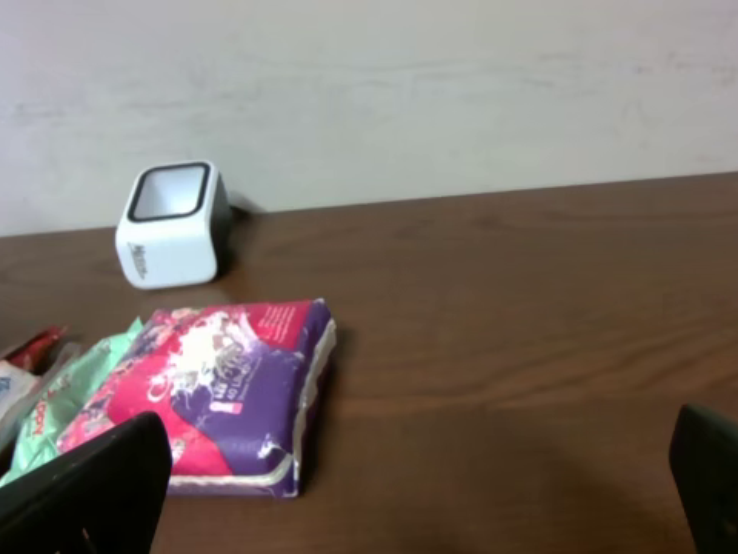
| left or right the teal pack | Left |
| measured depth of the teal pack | 0.28m |
